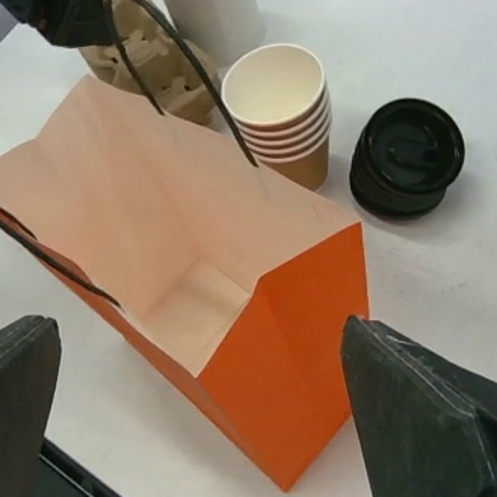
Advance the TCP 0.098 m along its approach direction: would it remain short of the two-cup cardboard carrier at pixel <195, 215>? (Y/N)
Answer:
Y.
